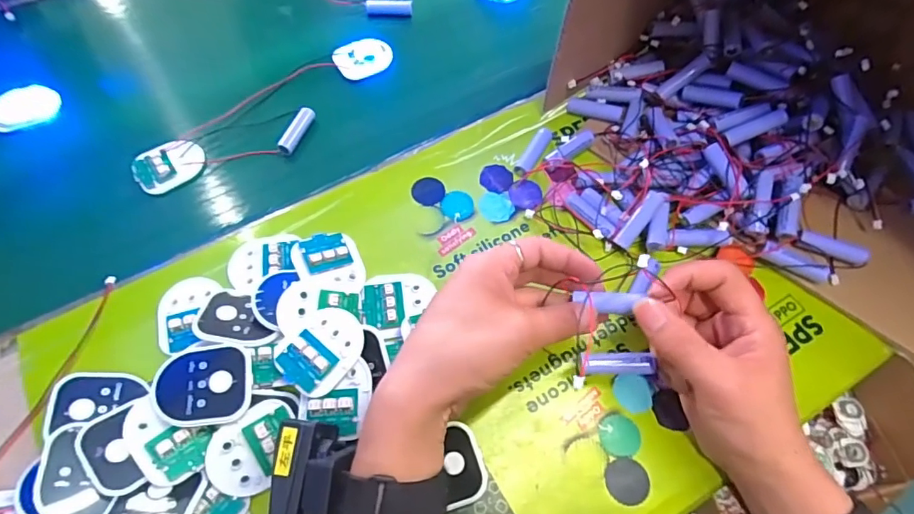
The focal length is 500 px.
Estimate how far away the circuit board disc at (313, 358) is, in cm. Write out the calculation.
Opposite edges: (350, 313), (290, 384)
Physical span ~ 6.3 cm
Apparent span = sqrt((350 - 290)**2 + (384 - 313)**2) = 93 px
Distance from the camera = focal length * physical span / apparent span = 500 * 6.3 / 93 = 33.9 cm
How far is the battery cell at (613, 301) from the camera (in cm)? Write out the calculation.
Opposite edges: (571, 295), (645, 298)
Physical span ~ 4.8 cm
Apparent span = sqrt((645 - 571)**2 + (298 - 295)**2) = 74 px
Distance from the camera = focal length * physical span / apparent span = 500 * 4.8 / 74 = 32.4 cm
